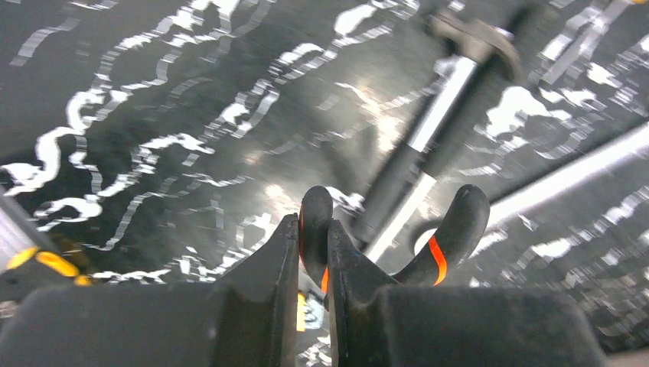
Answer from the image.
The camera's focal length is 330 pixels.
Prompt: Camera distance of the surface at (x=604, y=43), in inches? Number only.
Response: 8.7

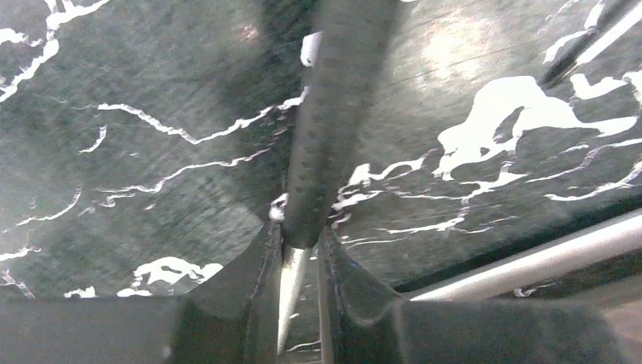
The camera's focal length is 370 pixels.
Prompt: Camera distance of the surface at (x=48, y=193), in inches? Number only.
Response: 5.5

